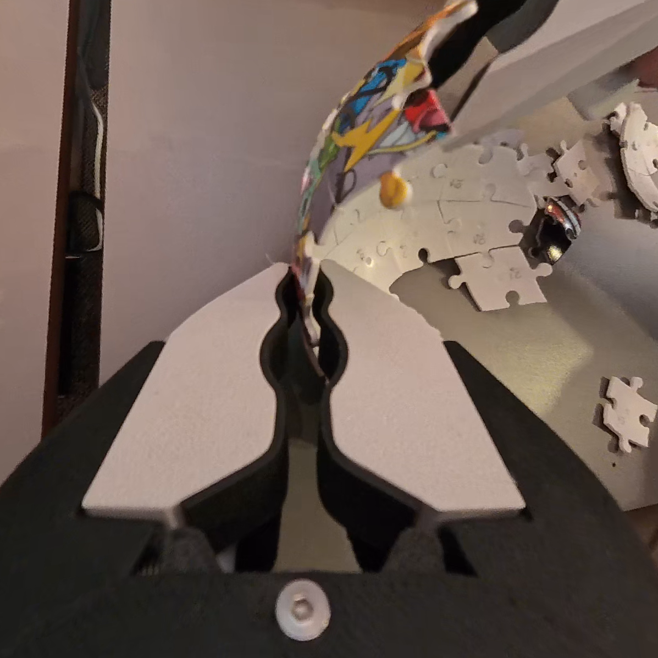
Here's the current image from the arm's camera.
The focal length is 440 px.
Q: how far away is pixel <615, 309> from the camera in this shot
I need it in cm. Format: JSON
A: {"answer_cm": 23.8}
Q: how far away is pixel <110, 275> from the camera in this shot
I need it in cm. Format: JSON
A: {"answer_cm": 13.6}
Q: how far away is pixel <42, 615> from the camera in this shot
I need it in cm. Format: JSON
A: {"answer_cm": 5.2}
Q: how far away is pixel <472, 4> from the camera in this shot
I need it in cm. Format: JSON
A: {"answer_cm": 9.4}
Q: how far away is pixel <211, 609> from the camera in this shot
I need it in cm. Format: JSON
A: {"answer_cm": 5.0}
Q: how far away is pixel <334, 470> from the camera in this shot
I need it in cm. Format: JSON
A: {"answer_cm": 7.1}
